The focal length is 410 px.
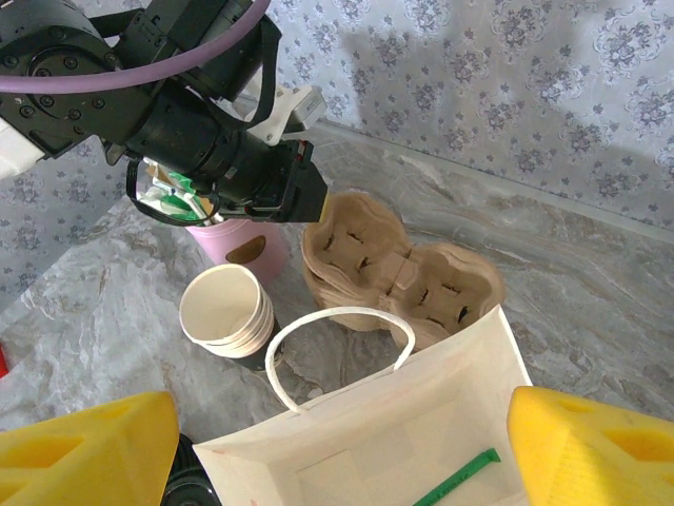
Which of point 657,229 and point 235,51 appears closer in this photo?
point 235,51

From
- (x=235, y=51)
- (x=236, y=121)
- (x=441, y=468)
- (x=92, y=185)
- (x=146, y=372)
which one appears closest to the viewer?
(x=235, y=51)

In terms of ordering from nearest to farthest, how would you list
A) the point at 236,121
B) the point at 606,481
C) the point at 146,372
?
the point at 606,481, the point at 236,121, the point at 146,372

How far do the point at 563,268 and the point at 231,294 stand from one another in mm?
437

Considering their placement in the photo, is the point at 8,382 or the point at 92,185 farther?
the point at 92,185

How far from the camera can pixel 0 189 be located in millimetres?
638

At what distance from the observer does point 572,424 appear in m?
0.071

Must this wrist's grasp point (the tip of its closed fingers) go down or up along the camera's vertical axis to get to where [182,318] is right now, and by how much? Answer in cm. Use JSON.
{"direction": "down", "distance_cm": 3.2}

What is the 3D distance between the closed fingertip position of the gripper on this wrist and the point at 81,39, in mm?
241

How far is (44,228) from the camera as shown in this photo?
0.718 m

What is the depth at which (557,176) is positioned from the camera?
0.614 meters

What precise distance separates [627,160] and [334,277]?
42.7 centimetres

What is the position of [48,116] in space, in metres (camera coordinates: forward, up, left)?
(0.216, 0.073, 0.154)

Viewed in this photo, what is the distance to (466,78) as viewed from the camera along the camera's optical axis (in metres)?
0.569

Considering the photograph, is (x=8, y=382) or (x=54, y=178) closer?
(x=8, y=382)

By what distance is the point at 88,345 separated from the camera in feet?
1.986

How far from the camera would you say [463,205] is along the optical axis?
2.084 ft

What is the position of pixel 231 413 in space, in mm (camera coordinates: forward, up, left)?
(520, -203, 136)

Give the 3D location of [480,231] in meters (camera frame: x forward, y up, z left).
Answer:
(0.606, 0.033, -0.210)

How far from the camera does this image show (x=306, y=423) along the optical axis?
11.34 inches

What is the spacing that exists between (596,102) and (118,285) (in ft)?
2.384

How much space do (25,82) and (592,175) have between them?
63.9 cm

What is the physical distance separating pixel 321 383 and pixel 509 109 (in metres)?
0.451

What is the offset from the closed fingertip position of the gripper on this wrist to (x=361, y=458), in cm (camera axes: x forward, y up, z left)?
(37.6, -19.9, -2.6)

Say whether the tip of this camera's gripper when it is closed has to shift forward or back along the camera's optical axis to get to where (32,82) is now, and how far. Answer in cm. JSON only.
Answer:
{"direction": "forward", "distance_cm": 10.7}

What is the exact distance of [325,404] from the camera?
26.6cm

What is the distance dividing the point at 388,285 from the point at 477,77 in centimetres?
33.2
